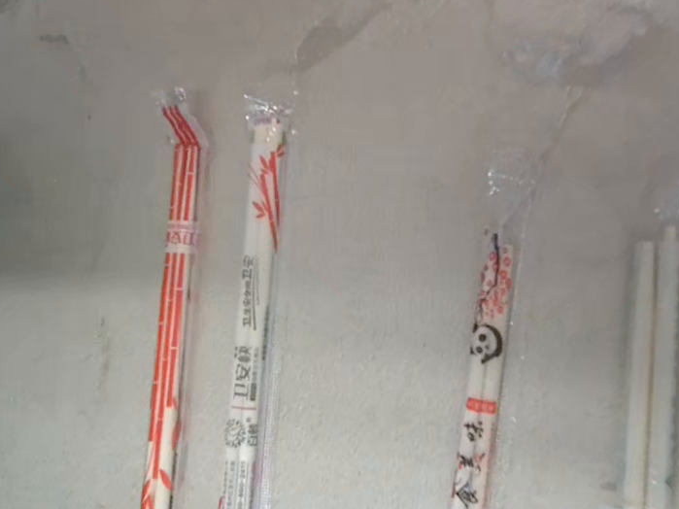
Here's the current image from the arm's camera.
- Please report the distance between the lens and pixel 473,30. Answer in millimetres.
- 226 mm
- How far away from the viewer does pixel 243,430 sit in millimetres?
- 233 mm
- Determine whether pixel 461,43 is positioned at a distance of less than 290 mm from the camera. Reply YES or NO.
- YES
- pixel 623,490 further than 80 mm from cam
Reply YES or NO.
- YES
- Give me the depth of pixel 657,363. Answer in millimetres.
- 186 mm
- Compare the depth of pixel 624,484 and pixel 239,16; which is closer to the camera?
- Pixel 624,484
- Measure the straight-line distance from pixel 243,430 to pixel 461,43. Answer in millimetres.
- 148 mm
